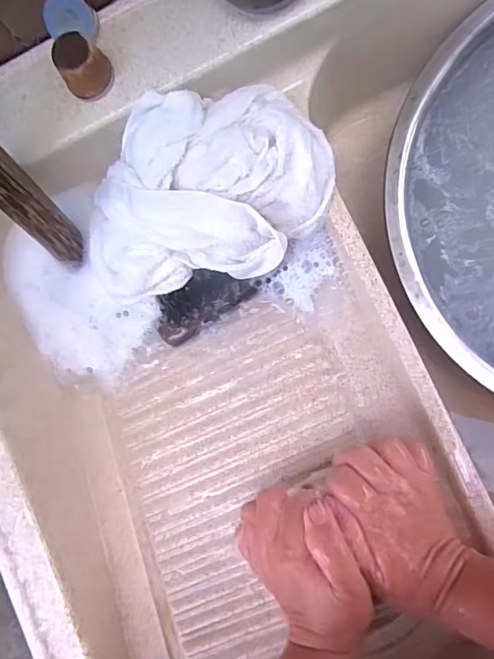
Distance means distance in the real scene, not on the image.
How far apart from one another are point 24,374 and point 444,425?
365 mm

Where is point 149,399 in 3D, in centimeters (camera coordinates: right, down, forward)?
(-9.5, 6.8, 46.8)

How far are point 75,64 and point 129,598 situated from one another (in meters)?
0.437

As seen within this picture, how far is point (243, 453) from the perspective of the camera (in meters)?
0.437

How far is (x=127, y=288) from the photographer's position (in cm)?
45.5

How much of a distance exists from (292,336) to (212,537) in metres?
0.193

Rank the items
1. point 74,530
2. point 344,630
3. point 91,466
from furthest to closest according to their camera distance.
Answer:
point 91,466
point 74,530
point 344,630

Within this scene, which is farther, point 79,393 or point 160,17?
point 79,393

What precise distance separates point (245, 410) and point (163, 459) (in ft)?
0.296

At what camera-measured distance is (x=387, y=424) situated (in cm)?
41.5

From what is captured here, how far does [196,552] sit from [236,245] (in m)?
0.270

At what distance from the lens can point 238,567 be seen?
41.1cm

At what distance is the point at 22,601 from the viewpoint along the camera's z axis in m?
0.374

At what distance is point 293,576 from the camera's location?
33.1 centimetres

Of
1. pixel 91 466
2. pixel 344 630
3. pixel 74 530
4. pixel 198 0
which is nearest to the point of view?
pixel 344 630

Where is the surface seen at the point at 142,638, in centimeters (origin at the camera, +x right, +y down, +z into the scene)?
(-9.0, 26.6, 41.4)

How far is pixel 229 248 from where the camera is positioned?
404 mm

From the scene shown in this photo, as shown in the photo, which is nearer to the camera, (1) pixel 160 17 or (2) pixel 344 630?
(2) pixel 344 630

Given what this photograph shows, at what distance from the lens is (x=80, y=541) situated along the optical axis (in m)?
0.417

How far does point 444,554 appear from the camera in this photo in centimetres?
33.6

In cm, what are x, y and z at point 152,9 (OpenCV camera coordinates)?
(-7.3, -24.7, 37.2)

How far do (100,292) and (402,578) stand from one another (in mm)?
354

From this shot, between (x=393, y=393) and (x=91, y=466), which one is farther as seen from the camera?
(x=91, y=466)
